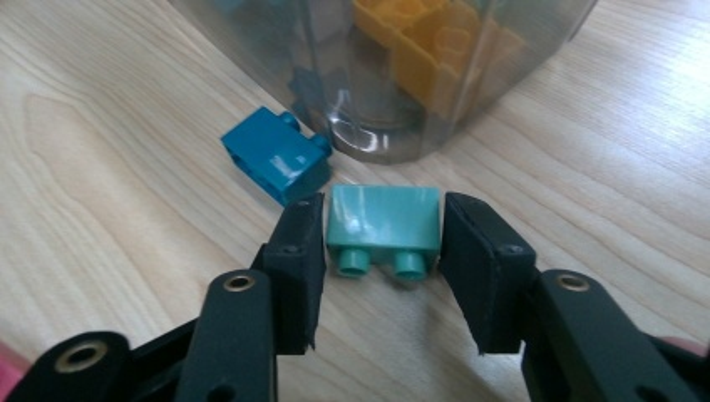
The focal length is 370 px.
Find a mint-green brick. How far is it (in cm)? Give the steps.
Position in the image: (382, 220)
Endpoints: (328, 230), (441, 234)
Apparent size = √((441 - 328)² + (234 - 230)²) = 113 px
Real size ≈ 2.7 cm
Distance = focal length · real size / apparent size = 370 · 2.7 / 113 = 8.8 cm
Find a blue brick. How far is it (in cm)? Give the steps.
Position in the image: (272, 154)
Endpoints: (247, 117), (318, 188)
Apparent size = √((318 - 247)² + (188 - 117)²) = 100 px
Real size ≈ 3.4 cm
Distance = focal length · real size / apparent size = 370 · 3.4 / 100 = 12.6 cm
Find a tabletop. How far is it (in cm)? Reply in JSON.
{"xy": [102, 208], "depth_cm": 12.7}
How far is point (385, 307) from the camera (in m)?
0.105
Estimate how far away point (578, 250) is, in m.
0.110
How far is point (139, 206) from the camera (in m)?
0.127
